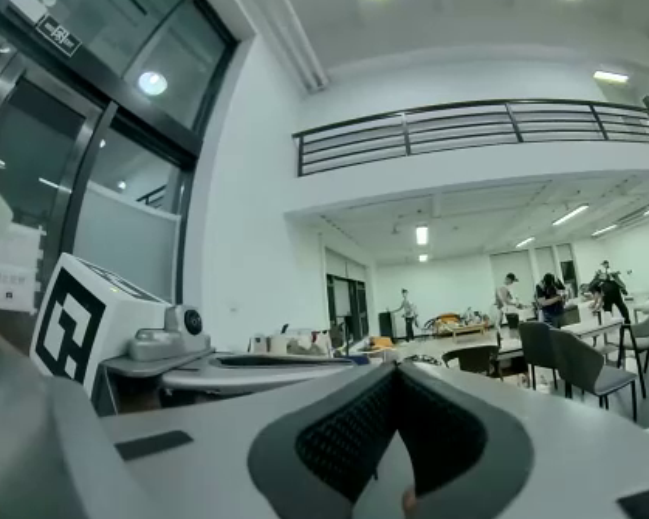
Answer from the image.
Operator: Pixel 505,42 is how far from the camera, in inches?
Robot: It's 83.8 in away.
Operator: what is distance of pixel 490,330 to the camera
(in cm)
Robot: Estimated at 504.0 cm.
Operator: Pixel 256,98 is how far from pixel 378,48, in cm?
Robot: I'd say 219.4 cm.
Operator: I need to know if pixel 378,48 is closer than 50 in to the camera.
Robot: no
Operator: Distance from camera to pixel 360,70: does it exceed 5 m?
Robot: no
